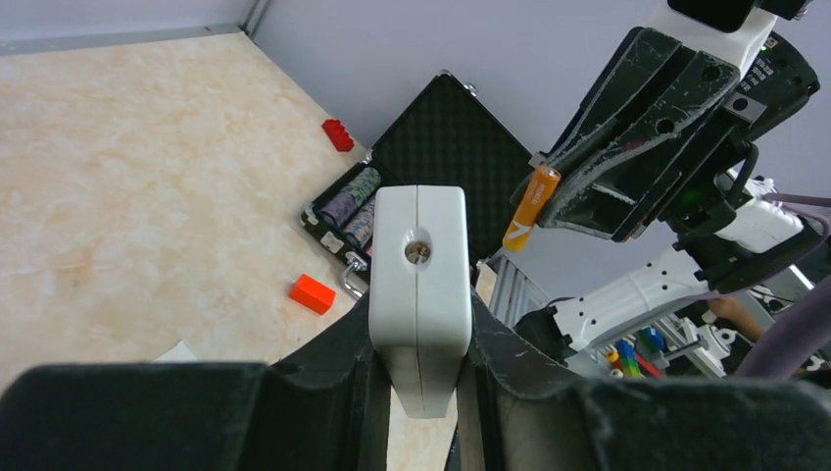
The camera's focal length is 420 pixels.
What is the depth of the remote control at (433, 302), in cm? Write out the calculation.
Physical size ≈ 2.0 cm
Opposite edges: (369, 302), (469, 302)
Size in pixels = 469 - 369 = 100 px
Distance from the camera = focal length × physical size / size in pixels = 420 × 2.0 / 100 = 8.4 cm
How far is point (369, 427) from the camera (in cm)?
8.1
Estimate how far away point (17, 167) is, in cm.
41.3
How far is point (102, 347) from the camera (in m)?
0.371
